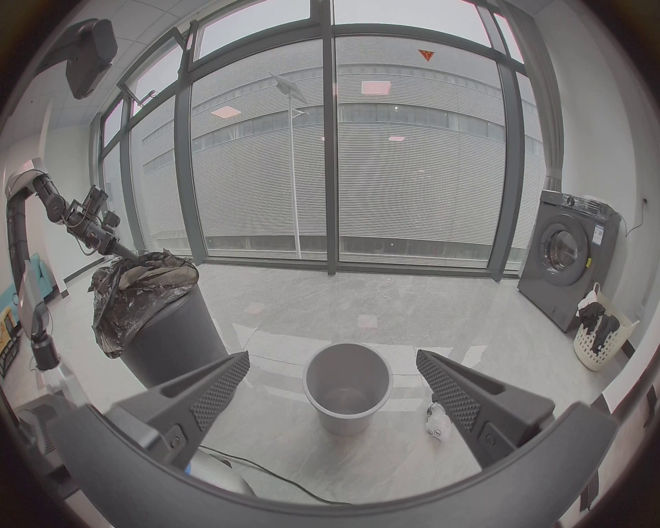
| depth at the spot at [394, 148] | 1.101 m. |
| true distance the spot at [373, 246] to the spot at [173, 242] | 2.338 m. |
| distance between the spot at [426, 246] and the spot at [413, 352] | 0.955 m. |
